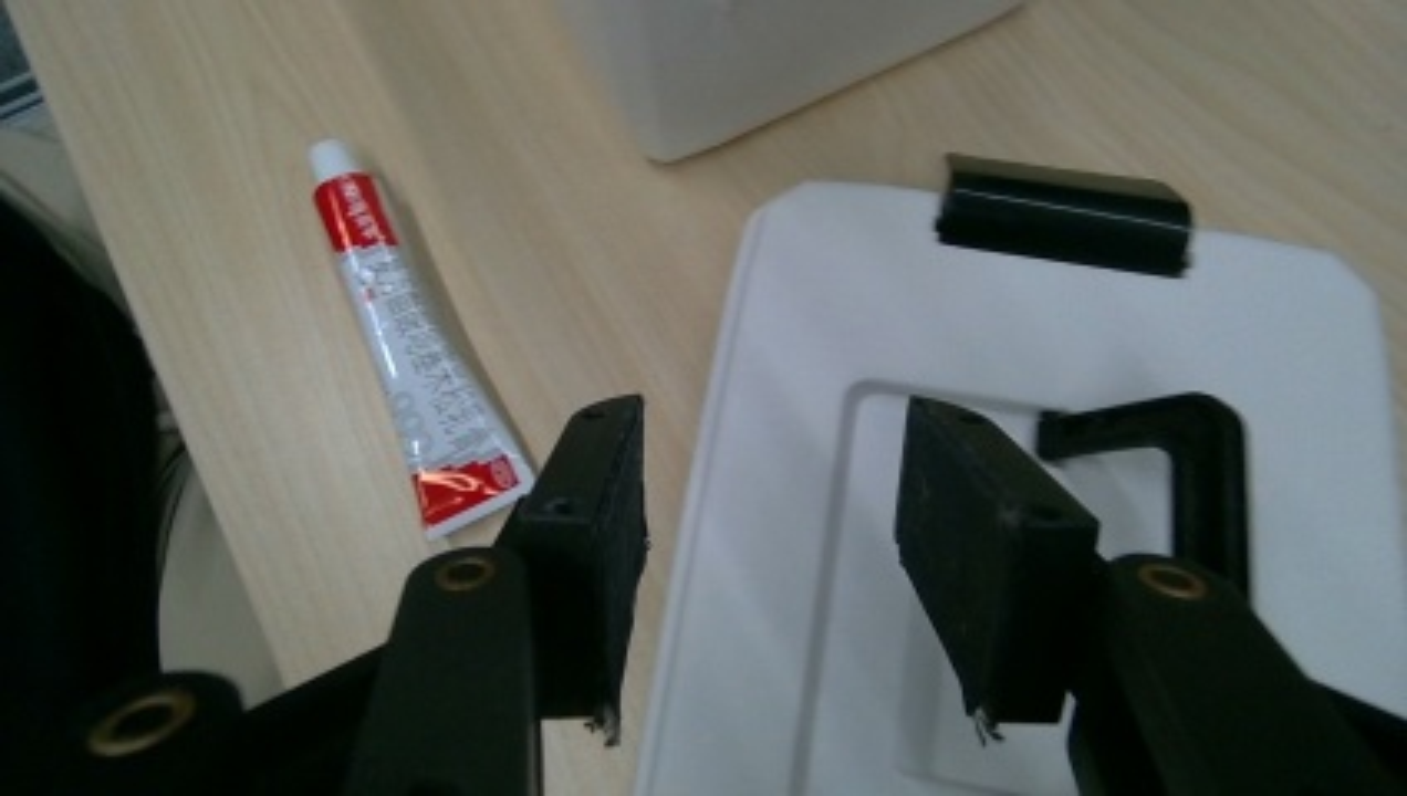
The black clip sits 19.8 cm from the camera.
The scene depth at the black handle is 14.8 cm.
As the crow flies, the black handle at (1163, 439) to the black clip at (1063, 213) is 7.8 cm.
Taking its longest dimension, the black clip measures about 6.7 cm.
